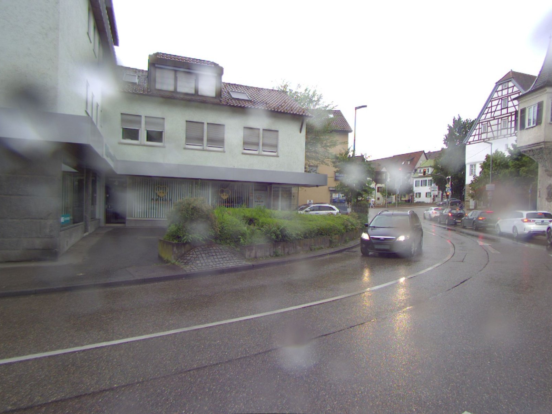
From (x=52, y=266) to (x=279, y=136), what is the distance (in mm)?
14598

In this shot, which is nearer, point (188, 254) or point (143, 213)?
point (188, 254)

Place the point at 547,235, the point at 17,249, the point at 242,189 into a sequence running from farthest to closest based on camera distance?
the point at 242,189
the point at 547,235
the point at 17,249

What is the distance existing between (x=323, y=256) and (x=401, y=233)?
3197 millimetres

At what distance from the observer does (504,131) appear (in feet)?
160

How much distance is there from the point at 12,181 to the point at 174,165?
9465mm

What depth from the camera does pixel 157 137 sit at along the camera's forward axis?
70.3 ft

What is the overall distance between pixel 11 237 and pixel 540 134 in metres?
28.5

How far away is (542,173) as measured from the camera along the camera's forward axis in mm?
24278

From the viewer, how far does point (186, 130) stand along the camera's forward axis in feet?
61.2

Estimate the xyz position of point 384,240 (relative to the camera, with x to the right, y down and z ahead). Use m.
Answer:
(3.75, 1.13, 11.74)

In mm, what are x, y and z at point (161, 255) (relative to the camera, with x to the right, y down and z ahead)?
(-3193, 1314, 9469)

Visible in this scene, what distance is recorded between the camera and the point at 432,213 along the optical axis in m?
37.7

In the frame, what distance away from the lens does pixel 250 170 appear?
749 inches

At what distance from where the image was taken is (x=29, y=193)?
8.42 metres

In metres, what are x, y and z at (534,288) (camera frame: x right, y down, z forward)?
(4.94, 1.50, 6.56)

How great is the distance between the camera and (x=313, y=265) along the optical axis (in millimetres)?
12793

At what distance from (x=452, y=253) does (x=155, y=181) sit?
14.4 m

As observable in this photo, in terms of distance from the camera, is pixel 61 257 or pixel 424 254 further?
pixel 424 254

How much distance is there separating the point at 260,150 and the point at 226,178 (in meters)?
2.67

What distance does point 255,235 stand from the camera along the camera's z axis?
11.1 metres

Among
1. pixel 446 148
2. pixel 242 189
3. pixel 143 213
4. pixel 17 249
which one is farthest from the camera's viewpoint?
pixel 446 148

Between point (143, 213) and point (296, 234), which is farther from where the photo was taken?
point (143, 213)
